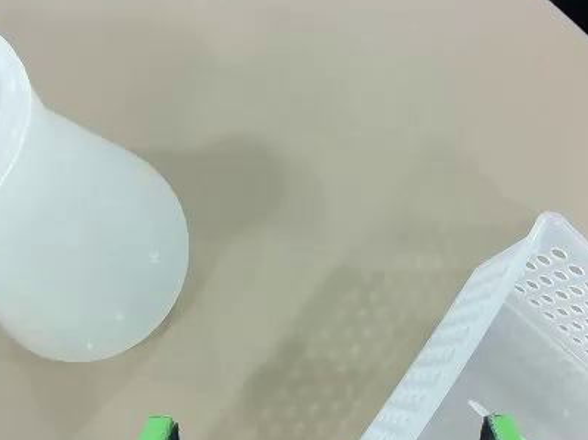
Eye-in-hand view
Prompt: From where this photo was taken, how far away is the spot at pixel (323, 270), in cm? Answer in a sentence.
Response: Seen from the camera, the spot at pixel (323, 270) lies at a depth of 27.0 centimetres.

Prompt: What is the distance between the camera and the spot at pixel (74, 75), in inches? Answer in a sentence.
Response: From the viewpoint of this photo, the spot at pixel (74, 75) is 10.8 inches away.

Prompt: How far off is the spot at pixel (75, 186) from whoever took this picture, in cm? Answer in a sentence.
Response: The range from the camera to the spot at pixel (75, 186) is 13.8 centimetres.

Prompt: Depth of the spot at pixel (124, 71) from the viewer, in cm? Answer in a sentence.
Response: The z-distance from the camera to the spot at pixel (124, 71) is 27.9 centimetres.

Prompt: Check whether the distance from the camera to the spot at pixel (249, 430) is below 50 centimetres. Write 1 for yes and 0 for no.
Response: 1

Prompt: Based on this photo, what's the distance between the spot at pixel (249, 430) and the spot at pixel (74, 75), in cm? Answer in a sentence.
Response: The real-world distance between the spot at pixel (249, 430) and the spot at pixel (74, 75) is approximately 21.1 centimetres.

